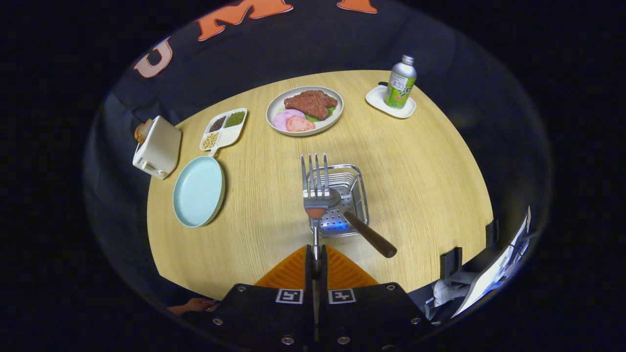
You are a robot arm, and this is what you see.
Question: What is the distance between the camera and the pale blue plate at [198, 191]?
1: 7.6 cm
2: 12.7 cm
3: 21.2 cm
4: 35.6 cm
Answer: 4

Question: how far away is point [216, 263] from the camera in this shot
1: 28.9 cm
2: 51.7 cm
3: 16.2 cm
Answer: 1

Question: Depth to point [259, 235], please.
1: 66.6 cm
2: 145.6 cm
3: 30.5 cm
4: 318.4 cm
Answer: 3

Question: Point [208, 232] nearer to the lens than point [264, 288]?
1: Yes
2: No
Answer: 2

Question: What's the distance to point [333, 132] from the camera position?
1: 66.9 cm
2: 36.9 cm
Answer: 2

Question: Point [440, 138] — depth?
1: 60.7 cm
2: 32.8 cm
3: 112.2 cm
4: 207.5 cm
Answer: 2

